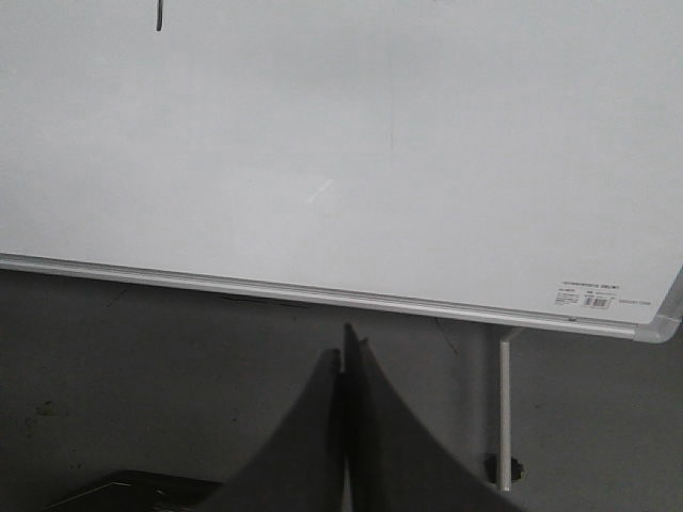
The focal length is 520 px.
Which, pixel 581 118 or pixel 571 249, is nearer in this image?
pixel 581 118

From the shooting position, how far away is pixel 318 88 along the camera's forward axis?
365mm

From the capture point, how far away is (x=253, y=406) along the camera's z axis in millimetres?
1093

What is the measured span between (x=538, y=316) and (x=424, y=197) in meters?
0.151

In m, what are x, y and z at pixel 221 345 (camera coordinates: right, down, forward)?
(-0.254, 0.220, 1.144)

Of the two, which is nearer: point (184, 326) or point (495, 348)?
point (495, 348)

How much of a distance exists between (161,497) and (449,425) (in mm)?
562

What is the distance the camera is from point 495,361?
112.7cm

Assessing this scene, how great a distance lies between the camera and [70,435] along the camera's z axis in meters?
1.069

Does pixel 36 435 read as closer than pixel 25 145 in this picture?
No

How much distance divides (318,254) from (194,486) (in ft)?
2.473

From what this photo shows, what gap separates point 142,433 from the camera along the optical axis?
3.517ft

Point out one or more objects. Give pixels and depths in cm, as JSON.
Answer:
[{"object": "thin white stand leg", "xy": [504, 405], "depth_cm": 98.5}, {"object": "small label", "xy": [589, 296], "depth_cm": 43.5}]

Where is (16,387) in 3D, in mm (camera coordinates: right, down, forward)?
(-673, 301, 1109)

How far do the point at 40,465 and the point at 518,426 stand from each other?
95.5cm

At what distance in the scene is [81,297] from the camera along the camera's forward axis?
1.189m

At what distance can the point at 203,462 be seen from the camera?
3.443 feet

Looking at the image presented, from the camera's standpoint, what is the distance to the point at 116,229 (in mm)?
456
